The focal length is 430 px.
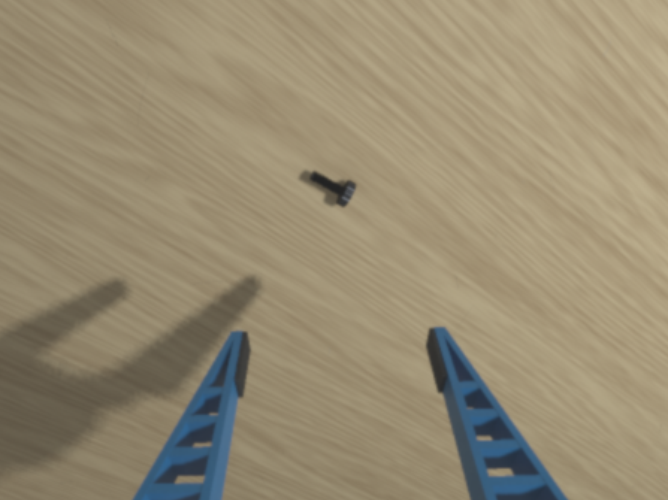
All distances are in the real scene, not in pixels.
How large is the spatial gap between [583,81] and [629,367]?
0.20 m

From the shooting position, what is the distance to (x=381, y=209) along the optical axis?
0.24 metres

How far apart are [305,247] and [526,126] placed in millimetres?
133

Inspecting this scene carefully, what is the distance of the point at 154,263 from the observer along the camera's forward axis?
0.817 ft

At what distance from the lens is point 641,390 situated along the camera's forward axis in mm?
307

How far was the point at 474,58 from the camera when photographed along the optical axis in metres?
0.21

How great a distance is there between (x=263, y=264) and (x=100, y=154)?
0.10 metres

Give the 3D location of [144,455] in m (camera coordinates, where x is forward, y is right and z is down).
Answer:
(0.314, -0.146, 0.159)

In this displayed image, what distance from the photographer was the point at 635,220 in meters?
0.25

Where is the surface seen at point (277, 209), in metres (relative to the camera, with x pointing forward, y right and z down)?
(0.239, -0.032, -0.022)

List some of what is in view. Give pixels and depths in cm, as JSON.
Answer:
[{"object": "bolt", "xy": [335, 187], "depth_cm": 22.6}]

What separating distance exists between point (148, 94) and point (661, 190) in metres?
0.28

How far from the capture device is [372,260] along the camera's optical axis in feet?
0.83

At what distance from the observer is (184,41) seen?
0.20m

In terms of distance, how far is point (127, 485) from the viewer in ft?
1.07
